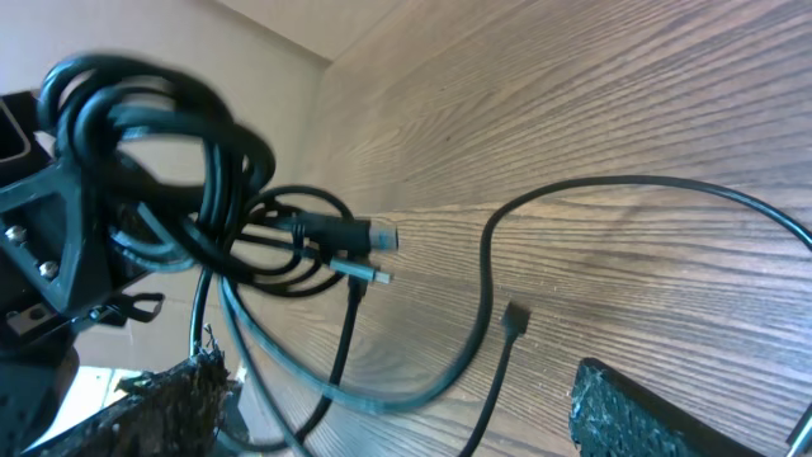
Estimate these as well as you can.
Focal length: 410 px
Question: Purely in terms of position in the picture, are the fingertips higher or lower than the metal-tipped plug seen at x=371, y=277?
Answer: lower

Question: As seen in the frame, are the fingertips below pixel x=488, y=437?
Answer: no

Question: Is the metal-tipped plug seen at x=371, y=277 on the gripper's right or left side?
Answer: left

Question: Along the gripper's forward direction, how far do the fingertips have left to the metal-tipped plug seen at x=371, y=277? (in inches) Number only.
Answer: 3

